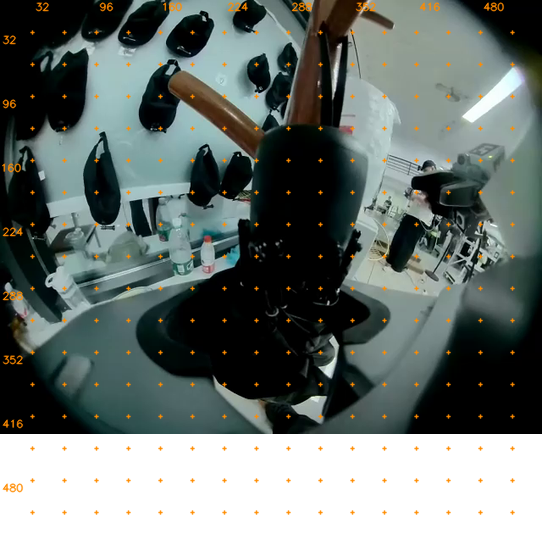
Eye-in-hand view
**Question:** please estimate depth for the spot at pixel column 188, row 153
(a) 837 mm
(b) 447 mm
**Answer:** b

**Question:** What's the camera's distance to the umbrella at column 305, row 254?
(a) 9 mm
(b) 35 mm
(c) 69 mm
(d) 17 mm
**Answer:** c

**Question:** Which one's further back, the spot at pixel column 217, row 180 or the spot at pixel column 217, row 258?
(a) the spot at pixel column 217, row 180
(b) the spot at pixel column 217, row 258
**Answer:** b

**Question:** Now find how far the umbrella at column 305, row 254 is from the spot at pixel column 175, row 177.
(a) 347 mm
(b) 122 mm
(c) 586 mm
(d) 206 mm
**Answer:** c

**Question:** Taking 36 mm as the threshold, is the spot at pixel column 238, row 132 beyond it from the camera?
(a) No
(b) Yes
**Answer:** b

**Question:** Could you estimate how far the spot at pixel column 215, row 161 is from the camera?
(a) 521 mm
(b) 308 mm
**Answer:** a

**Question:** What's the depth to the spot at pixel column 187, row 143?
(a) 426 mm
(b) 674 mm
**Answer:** a

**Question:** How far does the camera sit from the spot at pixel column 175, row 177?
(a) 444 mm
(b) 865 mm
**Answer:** a

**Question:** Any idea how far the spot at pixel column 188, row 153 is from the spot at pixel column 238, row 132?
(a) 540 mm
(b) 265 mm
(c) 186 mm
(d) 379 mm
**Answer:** a

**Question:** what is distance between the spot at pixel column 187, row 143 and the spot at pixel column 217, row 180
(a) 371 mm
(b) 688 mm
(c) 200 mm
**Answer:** c

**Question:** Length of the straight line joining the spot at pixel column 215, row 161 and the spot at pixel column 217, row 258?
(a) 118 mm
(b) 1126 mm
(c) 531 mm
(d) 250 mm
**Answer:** c

